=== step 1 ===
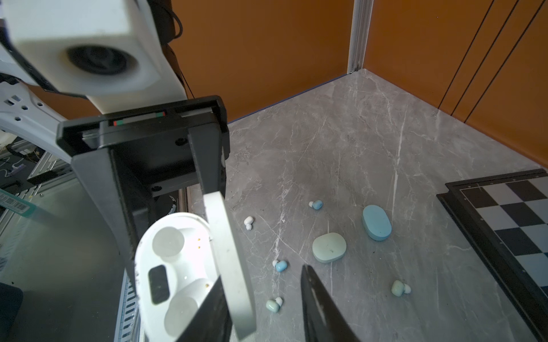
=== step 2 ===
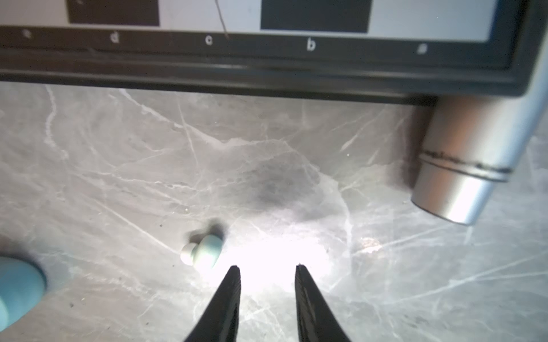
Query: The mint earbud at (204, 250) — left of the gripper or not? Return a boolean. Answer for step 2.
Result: True
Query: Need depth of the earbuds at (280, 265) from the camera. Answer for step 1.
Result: 34.5 cm.
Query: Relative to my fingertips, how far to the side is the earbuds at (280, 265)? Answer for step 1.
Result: Right: 2.5 cm.
